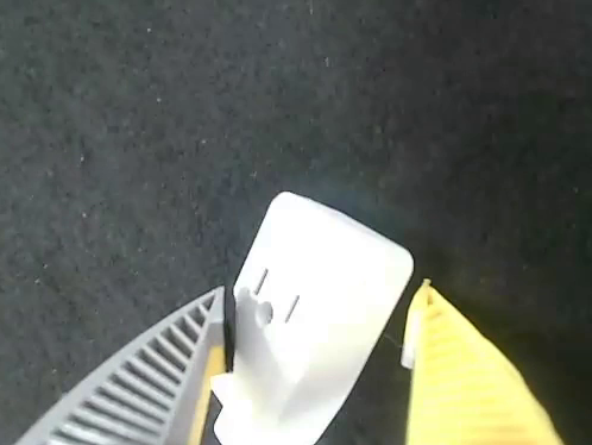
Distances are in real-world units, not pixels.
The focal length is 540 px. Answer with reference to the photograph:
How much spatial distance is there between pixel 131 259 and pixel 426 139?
0.304 feet

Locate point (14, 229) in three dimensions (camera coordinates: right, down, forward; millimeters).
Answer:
(-91, 2, 170)

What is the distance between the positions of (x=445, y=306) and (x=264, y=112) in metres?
0.074

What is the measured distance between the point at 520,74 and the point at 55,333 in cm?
15.3

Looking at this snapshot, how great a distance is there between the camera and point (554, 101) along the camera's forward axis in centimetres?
14.0

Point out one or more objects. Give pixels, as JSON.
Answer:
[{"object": "white socket block", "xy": [333, 270]}]

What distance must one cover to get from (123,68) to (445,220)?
0.108 m

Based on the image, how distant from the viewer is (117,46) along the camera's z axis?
16.8 cm

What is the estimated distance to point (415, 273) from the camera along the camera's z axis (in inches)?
5.68

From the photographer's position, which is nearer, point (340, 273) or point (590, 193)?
point (340, 273)

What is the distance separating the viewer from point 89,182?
0.166 m

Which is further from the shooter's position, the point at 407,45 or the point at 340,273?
the point at 407,45

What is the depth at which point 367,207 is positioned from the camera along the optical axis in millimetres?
148

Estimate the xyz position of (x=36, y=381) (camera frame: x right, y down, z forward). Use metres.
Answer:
(-0.081, 0.050, 0.164)

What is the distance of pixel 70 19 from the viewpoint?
17.2cm

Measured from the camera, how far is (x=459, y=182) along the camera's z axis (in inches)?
5.65

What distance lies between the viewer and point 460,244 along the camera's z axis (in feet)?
0.468
